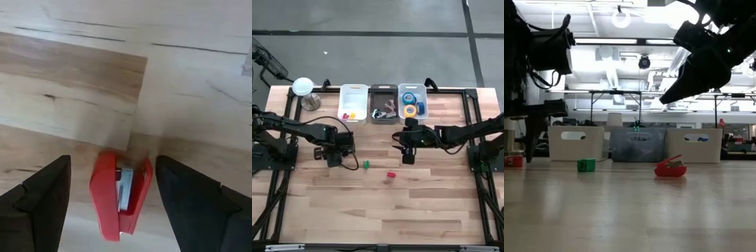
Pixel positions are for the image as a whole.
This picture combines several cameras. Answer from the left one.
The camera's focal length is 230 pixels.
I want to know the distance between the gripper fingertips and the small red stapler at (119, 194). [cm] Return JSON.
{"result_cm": 1.4}
